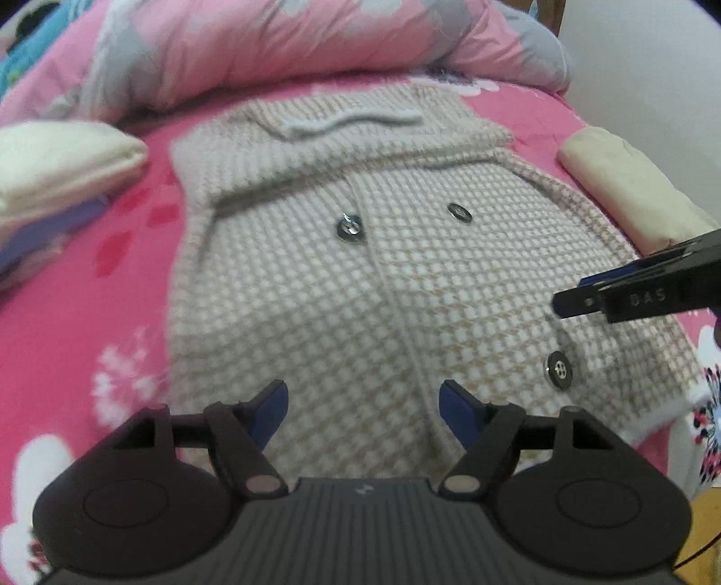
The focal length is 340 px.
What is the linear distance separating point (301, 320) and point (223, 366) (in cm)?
6.0

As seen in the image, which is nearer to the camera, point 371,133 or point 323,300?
point 323,300

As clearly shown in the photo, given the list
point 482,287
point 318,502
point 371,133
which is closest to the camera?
point 318,502

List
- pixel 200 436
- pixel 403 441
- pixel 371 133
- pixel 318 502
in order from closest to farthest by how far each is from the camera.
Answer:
1. pixel 318 502
2. pixel 200 436
3. pixel 403 441
4. pixel 371 133

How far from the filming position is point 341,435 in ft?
0.589

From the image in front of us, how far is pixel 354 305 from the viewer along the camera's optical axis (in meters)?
0.223

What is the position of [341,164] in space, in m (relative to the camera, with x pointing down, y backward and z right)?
(-0.139, -0.313, -0.022)

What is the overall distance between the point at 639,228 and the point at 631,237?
0.066 feet

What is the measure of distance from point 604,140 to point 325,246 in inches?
18.37

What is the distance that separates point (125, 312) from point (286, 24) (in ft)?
1.544

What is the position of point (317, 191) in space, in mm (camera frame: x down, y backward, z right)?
(-106, -301, -44)

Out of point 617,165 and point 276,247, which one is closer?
point 276,247

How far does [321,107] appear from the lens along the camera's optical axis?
37.3 centimetres

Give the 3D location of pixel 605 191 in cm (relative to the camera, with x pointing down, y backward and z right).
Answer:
(-14.8, -34.0, 32.0)

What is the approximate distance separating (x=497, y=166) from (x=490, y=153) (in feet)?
0.066

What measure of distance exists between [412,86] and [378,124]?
0.134 meters

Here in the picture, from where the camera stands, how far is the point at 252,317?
0.218m

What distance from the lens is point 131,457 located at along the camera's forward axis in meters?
0.060

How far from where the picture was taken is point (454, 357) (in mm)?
204

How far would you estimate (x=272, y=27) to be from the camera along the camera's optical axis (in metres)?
0.372

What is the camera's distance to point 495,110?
477mm

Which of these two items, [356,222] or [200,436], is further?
[356,222]

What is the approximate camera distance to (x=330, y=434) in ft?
0.590
